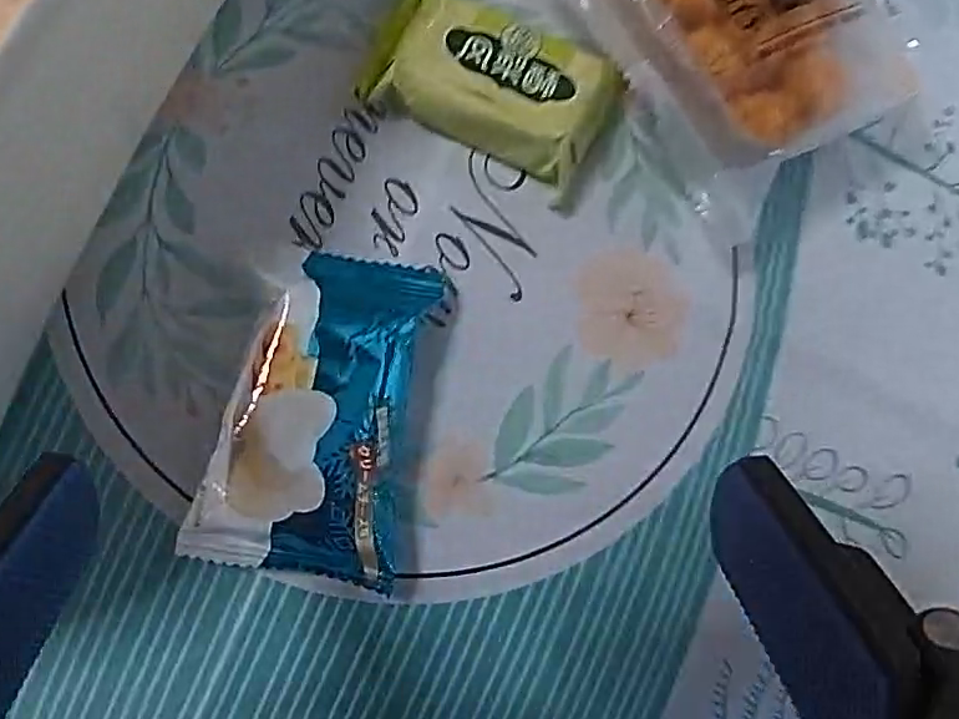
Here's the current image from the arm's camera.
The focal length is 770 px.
Which is safer from a crop that removes the bottom part of the photo, the green packet @ x=473, y=71 or the blue foil packet @ x=300, y=471?
Answer: the green packet
Would nudging the camera rightward bring the blue foil packet @ x=300, y=471 closer to the middle of the view?
Answer: no
Would it be wrong to deny that the blue foil packet @ x=300, y=471 is to the right of the green packet @ x=473, y=71, from the camera's perspective?
Answer: no
